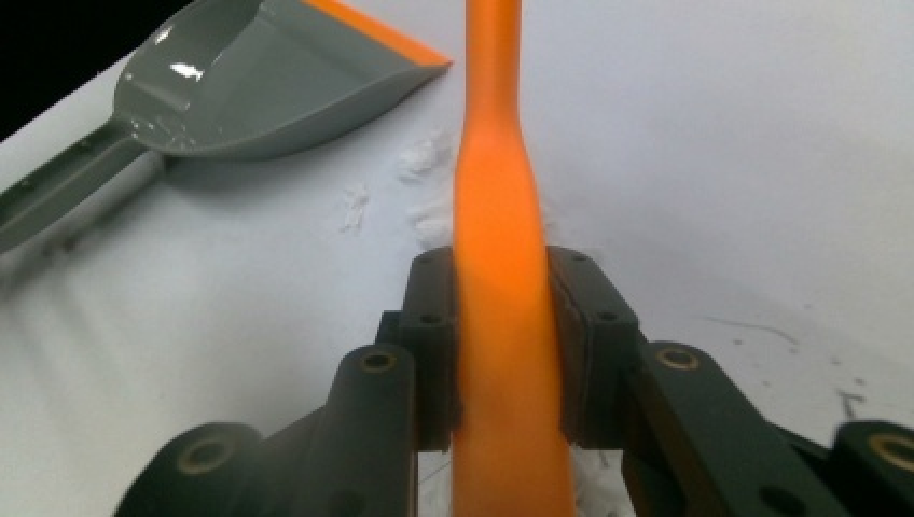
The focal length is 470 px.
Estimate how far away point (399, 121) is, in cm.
24.3
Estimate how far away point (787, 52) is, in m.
0.20
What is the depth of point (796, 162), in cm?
17.5
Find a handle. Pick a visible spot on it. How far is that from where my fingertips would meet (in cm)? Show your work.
Where the fingertips would meet: pixel (493, 285), depth ≈ 11.2 cm
Handle: pixel (501, 324), depth ≈ 8.6 cm
Ahead = object depth - fingertip depth = 8.6 - 11.2 = -2.6 cm
Right of the fingertips ≈ -0.1 cm
Down from the fingertips ≈ 0.6 cm
Straight-line distance = sqrt(ahead^2 + right^2 + down^2) = sqrt((-2.6)^2 + (-0.1)^2 + 0.6^2) = 2.7 cm
